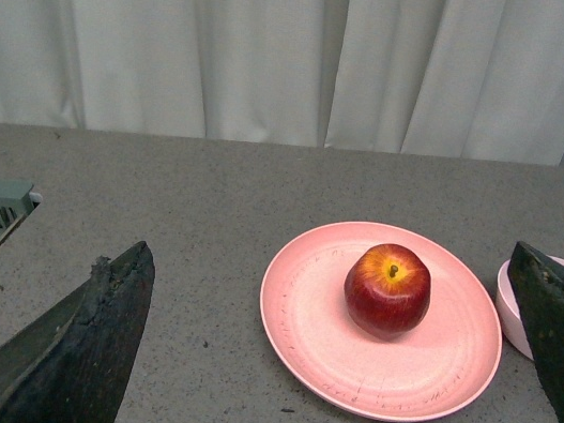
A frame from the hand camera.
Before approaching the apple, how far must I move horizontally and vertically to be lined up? The offset is 8.0 centimetres to the right and 19.9 centimetres down.
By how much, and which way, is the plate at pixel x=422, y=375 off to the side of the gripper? From here, 11.0 centimetres to the right.
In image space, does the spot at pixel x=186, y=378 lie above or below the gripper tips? In the photo, the spot at pixel x=186, y=378 is below the gripper tips.
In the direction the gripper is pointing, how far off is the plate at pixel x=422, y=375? Estimated 16.0 centimetres.
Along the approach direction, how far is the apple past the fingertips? The apple: 20.0 centimetres.
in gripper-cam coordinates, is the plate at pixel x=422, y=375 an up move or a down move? Down, in its own frame.
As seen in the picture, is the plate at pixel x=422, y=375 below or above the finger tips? In the picture, the plate at pixel x=422, y=375 is below the finger tips.
